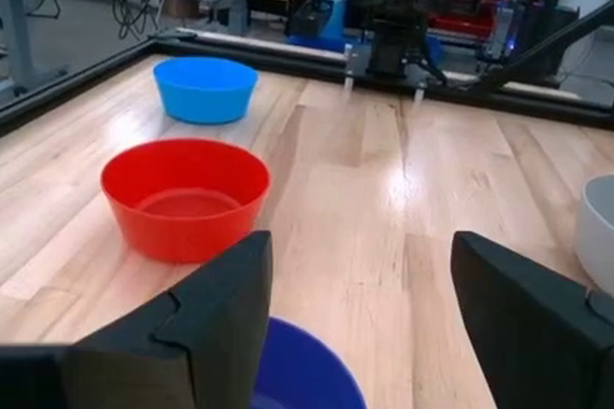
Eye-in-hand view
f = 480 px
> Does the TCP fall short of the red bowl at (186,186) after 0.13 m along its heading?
Yes
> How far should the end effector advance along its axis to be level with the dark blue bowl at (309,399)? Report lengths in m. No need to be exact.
0.09
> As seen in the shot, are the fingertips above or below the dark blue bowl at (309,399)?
Above
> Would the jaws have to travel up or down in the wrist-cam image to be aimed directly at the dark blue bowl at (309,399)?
down
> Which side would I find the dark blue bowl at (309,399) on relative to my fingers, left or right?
left
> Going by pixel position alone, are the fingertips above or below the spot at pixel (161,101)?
Below
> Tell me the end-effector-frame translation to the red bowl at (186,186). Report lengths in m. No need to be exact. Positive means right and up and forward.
[-0.13, -0.09, 0.28]
